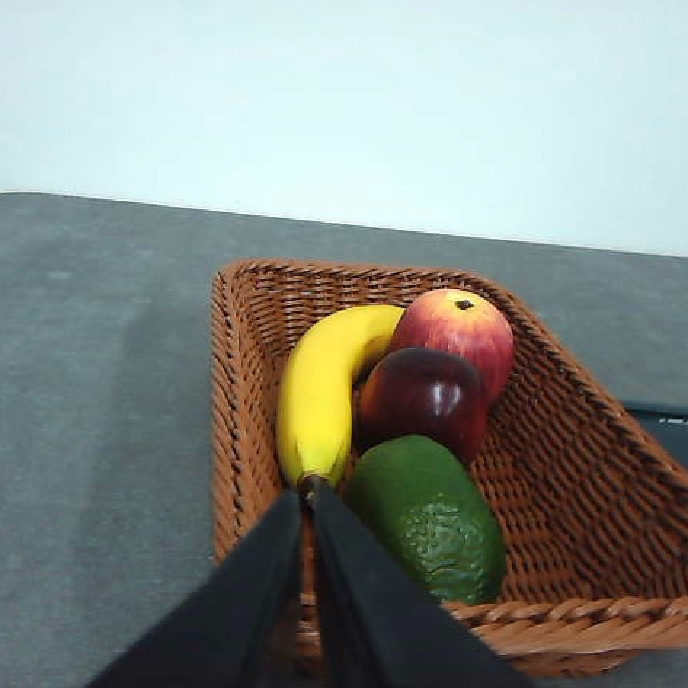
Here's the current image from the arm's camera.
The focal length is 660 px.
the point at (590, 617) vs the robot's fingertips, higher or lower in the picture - lower
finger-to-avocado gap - 12.3cm
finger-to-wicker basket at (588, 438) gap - 23.8cm
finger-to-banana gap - 20.4cm
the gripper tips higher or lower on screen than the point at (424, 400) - lower
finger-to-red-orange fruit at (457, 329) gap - 24.9cm
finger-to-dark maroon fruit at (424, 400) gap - 19.5cm
